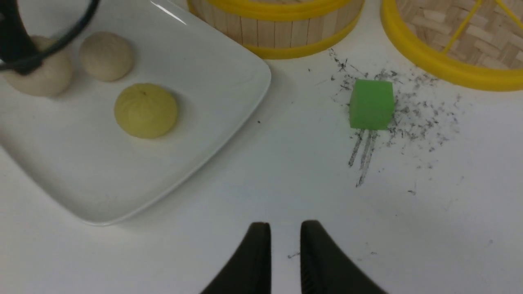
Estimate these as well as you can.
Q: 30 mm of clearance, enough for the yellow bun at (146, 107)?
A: no
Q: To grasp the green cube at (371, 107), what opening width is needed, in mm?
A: 42 mm
